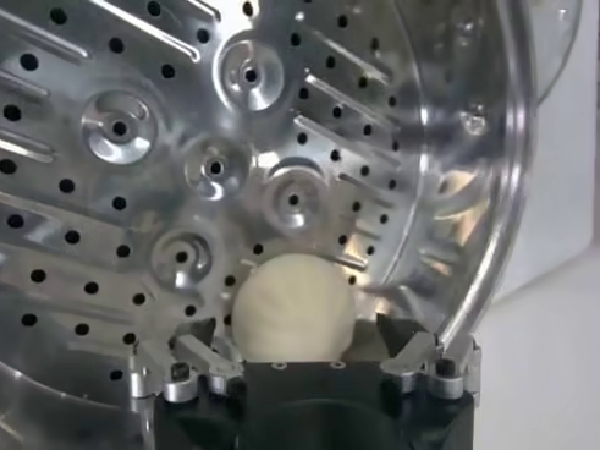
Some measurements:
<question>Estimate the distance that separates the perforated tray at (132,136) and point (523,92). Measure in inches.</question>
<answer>Roughly 7.6 in.</answer>
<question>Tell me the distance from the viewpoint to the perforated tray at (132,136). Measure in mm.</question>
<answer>Roughly 192 mm.</answer>
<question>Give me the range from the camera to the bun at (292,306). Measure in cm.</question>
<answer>Roughly 24.0 cm.</answer>
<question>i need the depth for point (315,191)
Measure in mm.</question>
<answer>Roughly 247 mm.</answer>
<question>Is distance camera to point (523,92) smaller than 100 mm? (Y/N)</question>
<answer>N.</answer>
